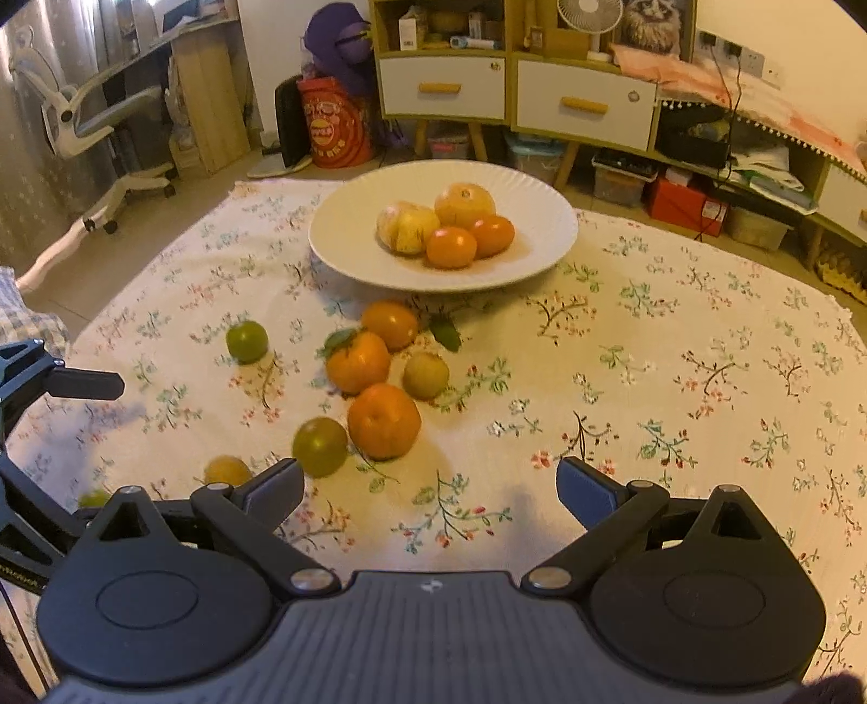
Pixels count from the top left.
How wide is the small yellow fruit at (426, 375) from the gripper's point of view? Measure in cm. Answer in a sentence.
The small yellow fruit at (426, 375) measures 2.6 centimetres across.
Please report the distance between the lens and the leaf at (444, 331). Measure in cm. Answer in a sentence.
The camera sees the leaf at (444, 331) at a depth of 26.6 centimetres.
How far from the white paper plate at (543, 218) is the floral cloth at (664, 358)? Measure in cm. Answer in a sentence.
A string stretched from the floral cloth at (664, 358) to the white paper plate at (543, 218) would measure 14.8 centimetres.
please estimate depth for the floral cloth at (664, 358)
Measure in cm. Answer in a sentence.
In camera coordinates, the floral cloth at (664, 358) has a depth of 23.5 centimetres.
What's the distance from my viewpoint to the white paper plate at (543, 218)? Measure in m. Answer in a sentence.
The distance between the lens and the white paper plate at (543, 218) is 0.304 metres.
